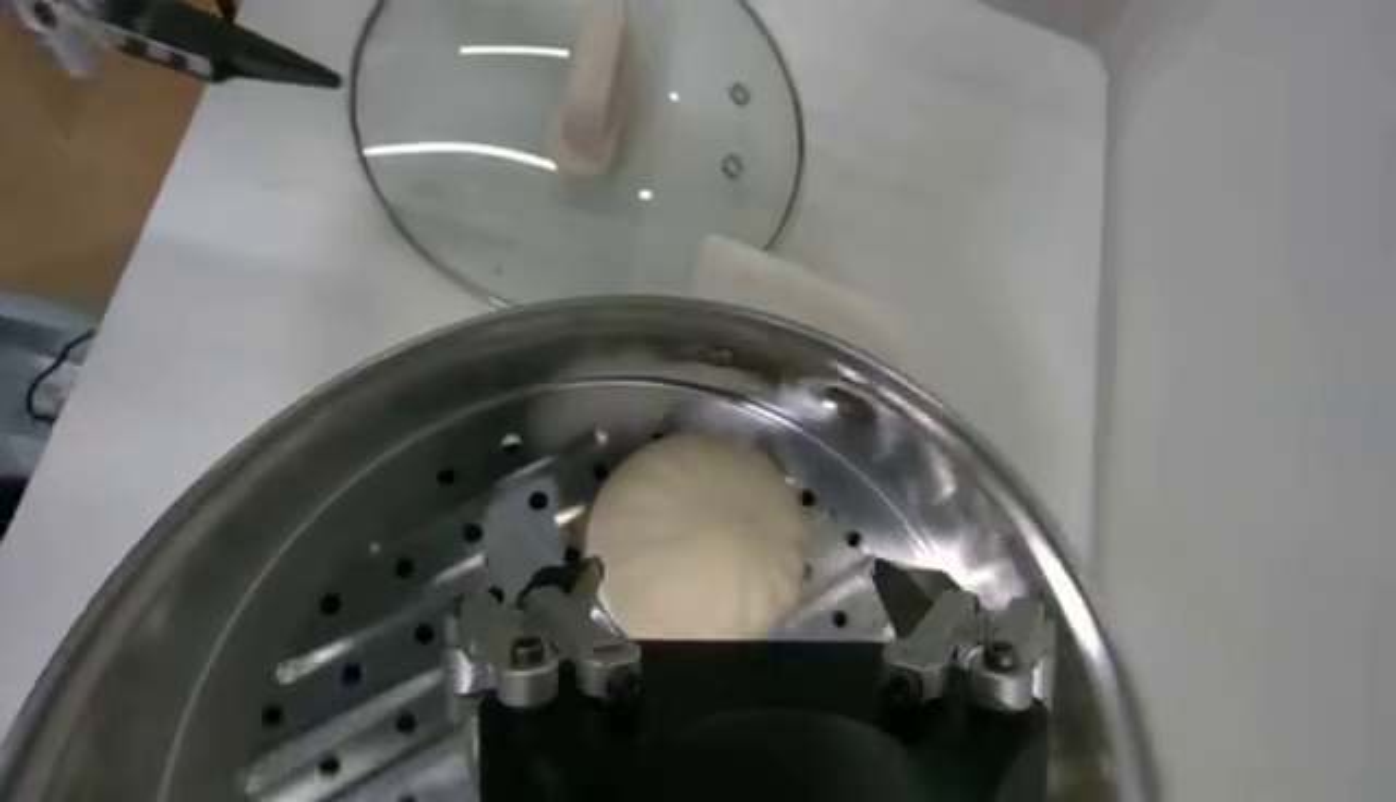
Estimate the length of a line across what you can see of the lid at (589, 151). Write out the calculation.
Physical span ≈ 27.5 cm
Endpoints: (360, 151), (801, 151)
Apparent span = 801 − 360 = 441 px
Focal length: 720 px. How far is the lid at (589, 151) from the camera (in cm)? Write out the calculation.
Depth = focal length × physical span ÷ apparent span = 720 × 27.5 ÷ 441 = 44.9 cm
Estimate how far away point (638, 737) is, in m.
0.133
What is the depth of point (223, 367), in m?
0.384
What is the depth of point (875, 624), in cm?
27.2
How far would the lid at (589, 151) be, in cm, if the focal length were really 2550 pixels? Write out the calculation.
Depth = focal length × physical span ÷ apparent span = 2550 × 27.5 ÷ 441 = 159.0 cm
